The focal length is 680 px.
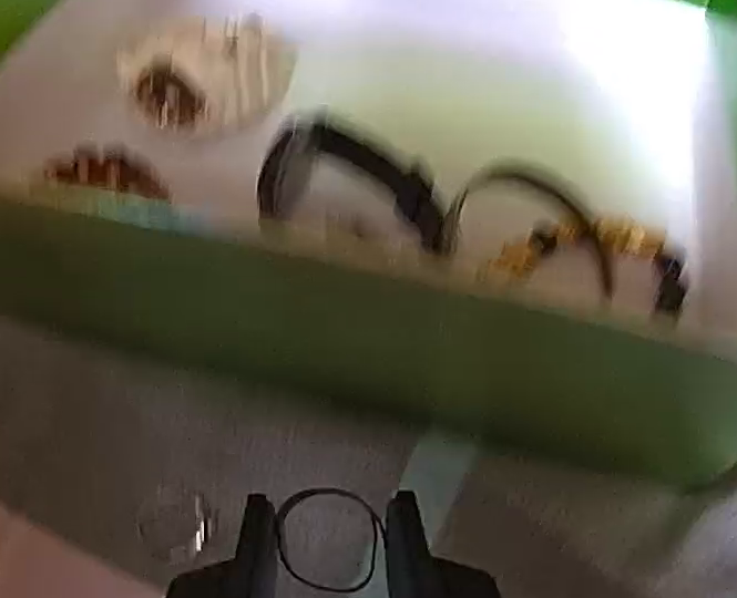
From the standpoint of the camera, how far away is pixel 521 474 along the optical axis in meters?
0.177

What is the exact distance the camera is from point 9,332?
0.206 meters

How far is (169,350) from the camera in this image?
0.626 ft

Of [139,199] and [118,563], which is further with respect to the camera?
[139,199]

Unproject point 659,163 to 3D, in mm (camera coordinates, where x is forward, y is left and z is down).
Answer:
(253, -117, -55)

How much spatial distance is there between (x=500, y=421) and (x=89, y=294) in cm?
11.5

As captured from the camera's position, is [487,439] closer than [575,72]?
Yes

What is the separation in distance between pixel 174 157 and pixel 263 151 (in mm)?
34

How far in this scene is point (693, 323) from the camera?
20.6 centimetres

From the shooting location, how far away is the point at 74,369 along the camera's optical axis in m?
0.198

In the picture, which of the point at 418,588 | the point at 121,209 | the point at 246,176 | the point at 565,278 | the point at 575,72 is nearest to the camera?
the point at 418,588

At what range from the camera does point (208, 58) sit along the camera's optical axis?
0.228 metres

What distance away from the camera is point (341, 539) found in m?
0.171

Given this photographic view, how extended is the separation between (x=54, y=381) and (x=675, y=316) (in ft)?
0.649

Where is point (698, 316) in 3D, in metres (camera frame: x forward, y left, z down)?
(0.207, -0.109, 0.004)

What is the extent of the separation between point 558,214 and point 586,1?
0.366ft

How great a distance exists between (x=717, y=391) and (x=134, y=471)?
0.500 ft

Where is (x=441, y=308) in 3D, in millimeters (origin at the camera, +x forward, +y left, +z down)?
(138, -15, 2)

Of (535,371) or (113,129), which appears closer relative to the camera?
(535,371)

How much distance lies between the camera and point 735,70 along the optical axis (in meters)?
0.214

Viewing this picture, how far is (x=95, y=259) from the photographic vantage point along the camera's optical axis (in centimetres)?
15.9

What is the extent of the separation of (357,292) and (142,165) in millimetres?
138

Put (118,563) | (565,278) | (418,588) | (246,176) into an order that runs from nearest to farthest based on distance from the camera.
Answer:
(418,588)
(118,563)
(565,278)
(246,176)
